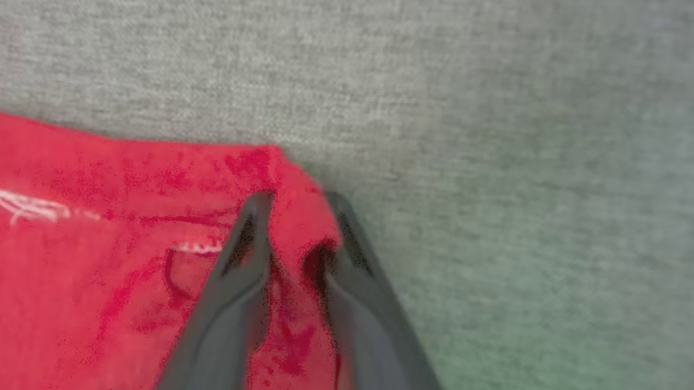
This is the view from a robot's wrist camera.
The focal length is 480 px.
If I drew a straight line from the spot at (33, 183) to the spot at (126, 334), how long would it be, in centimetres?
That's roughly 4 cm.

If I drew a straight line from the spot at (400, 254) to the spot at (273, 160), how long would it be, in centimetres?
That's roughly 3 cm.

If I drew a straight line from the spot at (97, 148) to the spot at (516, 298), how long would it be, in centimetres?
That's roughly 9 cm.

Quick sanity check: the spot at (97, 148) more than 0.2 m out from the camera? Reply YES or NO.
NO

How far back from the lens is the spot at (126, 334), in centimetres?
Around 9 cm.

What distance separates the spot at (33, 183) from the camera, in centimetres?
Maybe 9 cm.

